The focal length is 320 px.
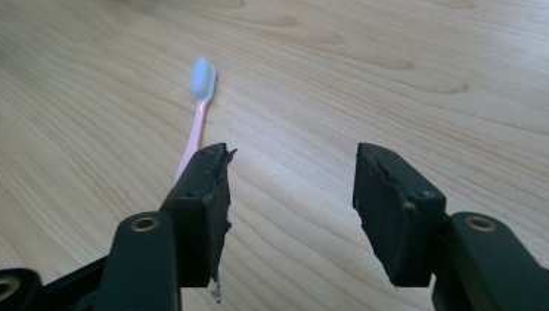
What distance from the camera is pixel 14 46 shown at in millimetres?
282

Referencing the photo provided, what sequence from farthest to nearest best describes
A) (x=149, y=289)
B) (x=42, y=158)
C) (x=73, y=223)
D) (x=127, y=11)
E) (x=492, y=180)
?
(x=127, y=11)
(x=42, y=158)
(x=73, y=223)
(x=492, y=180)
(x=149, y=289)

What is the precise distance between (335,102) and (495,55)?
0.10 meters

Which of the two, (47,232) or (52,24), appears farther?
(52,24)

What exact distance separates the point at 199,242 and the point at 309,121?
13.1cm

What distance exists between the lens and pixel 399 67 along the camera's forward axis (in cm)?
19.7

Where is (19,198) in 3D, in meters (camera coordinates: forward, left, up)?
(0.214, 0.175, -0.029)

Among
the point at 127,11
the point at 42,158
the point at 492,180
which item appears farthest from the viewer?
the point at 127,11

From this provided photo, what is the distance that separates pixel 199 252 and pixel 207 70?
0.17m

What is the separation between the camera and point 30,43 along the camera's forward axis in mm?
279

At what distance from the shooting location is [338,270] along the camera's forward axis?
0.517ft

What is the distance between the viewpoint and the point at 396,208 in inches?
3.03

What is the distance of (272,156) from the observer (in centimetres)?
18.9

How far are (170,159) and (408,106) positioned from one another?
0.15 metres

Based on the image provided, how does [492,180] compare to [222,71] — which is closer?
[492,180]

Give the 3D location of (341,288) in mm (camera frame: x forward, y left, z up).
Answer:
(155, -32, -64)

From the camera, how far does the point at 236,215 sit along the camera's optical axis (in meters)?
0.18

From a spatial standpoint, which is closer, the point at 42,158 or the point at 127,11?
the point at 42,158

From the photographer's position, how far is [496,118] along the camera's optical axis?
174 mm

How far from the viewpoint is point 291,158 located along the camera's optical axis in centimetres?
18.6

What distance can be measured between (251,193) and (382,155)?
0.10 m

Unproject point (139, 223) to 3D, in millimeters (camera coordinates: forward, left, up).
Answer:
(70, 30, -15)

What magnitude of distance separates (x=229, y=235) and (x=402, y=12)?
181 mm
